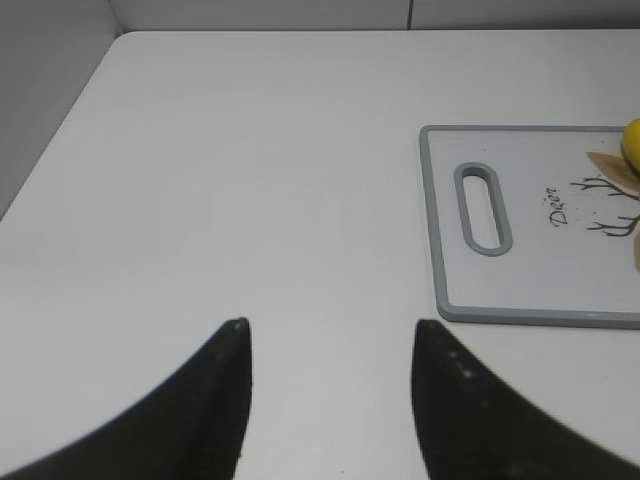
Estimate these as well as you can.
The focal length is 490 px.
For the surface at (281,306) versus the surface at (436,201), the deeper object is the surface at (436,201).
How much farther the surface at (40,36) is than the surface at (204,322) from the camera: 12.8 centimetres.
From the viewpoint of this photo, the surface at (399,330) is 37.2 centimetres away.
